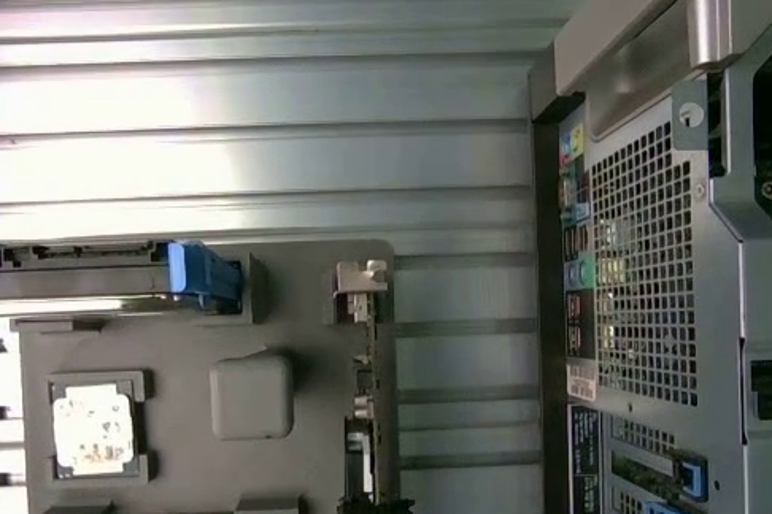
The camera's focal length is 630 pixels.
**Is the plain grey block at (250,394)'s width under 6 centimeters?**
Yep.

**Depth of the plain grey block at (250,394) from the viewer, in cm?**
22.5 centimeters.

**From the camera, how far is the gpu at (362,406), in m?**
0.297 meters.

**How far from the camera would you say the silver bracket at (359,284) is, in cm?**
24.7 centimeters.

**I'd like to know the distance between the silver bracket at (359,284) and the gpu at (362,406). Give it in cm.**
7.3 centimeters.

